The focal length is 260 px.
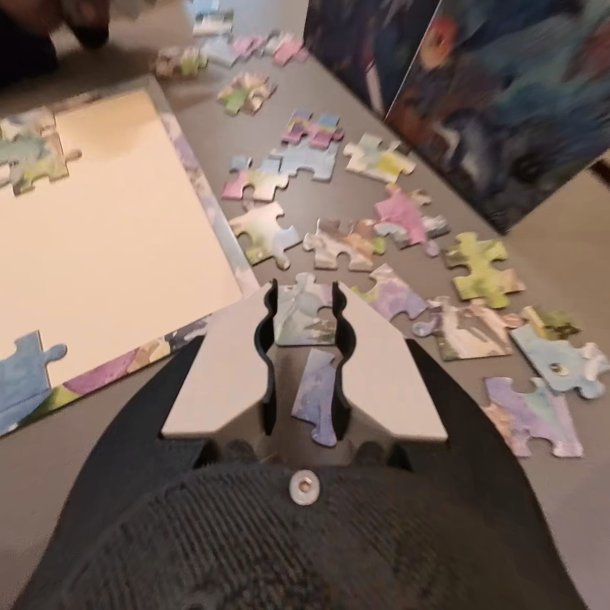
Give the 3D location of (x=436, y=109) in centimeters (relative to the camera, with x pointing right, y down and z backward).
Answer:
(10.7, -15.8, -21.1)

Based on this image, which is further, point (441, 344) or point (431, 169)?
point (431, 169)

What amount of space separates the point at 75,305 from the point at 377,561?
0.24 m

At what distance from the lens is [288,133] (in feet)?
0.81

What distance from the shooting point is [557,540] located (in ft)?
0.46

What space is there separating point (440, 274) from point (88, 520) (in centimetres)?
21.5

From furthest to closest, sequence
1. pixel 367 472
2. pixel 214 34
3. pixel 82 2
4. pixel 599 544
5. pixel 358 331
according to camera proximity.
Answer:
pixel 214 34 > pixel 82 2 > pixel 599 544 > pixel 358 331 > pixel 367 472

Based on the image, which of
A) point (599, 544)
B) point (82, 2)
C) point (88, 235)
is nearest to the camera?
point (599, 544)

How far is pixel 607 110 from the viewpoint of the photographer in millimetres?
142

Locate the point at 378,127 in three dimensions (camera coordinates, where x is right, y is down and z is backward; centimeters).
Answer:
(7.2, -17.0, -25.1)

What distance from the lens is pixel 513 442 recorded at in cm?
15.5

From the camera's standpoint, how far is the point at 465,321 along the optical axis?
0.597 feet

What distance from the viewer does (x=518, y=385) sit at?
0.17 metres

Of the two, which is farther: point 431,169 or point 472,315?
point 431,169

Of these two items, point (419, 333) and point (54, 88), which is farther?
point (54, 88)

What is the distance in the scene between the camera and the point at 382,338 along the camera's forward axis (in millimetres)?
92

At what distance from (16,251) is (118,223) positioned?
0.266 feet

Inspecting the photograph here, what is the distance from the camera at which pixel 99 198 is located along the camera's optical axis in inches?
8.98

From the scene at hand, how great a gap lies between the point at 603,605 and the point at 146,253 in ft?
1.13

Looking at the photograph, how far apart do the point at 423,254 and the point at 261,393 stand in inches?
7.05

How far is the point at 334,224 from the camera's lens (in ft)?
0.70

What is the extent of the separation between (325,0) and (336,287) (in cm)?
31.3

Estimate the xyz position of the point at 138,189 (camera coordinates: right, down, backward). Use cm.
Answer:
(-14.5, -10.1, -23.1)
